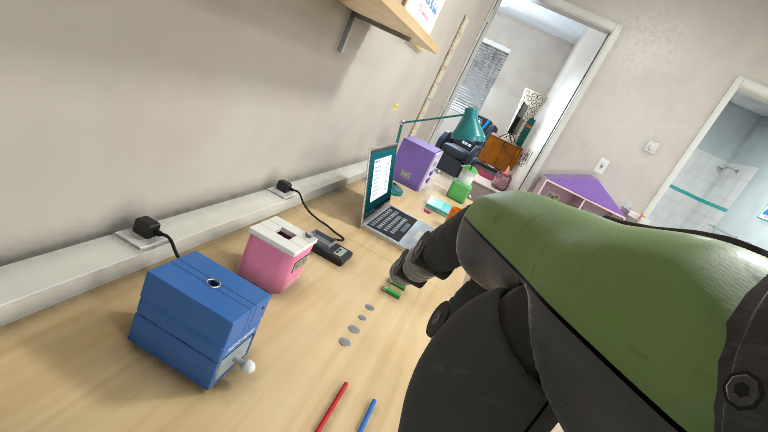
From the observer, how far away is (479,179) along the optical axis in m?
4.903

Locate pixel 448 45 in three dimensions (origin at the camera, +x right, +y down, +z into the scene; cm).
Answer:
(37.2, -98.2, 247.4)

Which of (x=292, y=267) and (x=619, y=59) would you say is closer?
(x=292, y=267)

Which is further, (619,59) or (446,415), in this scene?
(619,59)

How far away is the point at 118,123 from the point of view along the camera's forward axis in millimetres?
618

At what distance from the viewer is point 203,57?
71.0 centimetres

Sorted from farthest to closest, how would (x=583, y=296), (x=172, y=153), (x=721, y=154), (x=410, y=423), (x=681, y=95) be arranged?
(x=721, y=154)
(x=681, y=95)
(x=172, y=153)
(x=410, y=423)
(x=583, y=296)

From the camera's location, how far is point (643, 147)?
123.05 inches

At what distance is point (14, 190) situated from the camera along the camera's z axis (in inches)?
20.68

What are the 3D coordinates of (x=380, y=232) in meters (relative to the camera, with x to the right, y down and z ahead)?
(-0.010, 0.049, 1.280)

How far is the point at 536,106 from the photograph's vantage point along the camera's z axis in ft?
20.728

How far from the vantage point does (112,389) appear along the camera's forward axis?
1.634ft

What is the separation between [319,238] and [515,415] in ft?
3.249

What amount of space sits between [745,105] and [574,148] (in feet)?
14.659

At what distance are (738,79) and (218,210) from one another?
137.13 inches

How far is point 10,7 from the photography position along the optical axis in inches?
16.87

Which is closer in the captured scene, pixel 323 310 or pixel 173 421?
pixel 173 421

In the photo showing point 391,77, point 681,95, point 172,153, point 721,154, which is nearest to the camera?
point 172,153

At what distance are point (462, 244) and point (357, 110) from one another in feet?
4.900

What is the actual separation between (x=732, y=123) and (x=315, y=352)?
7498 mm

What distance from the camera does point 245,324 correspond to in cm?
55.5

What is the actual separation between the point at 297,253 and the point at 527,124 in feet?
18.547

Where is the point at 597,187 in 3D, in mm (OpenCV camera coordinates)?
(1484, -198, 2985)
